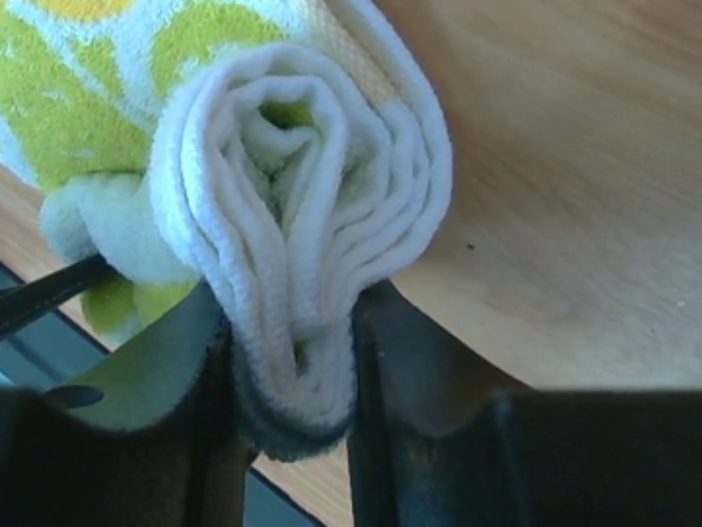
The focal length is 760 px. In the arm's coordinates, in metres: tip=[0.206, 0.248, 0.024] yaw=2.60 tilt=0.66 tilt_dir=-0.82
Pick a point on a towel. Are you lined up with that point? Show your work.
Towel: pixel (133, 26)
Going straight down, the gripper lands at: (336, 219)
Offset right in the picture ≈ -0.031 m
Offset up in the picture ≈ 0.044 m
Picture right, in the arm's axes = (cos(yaw), sin(yaw)) = (cos(2.60), sin(2.60)) = (-0.857, 0.516)
Picture up, in the arm's axes = (-sin(yaw), cos(yaw)) = (-0.516, -0.857)
Move = offset right × picture right + offset up × picture up = -0.031 × (-0.857, 0.516) + 0.044 × (-0.516, -0.857) = (0.004, -0.054) m
New position = tip + move = (0.206, 0.248) + (0.004, -0.054) = (0.210, 0.194) m
Length of the move = √(0.004² + (-0.054)²) = 0.054 m
Lined up (within 0.02 m)? 0.054 ≥ 0.02, so no
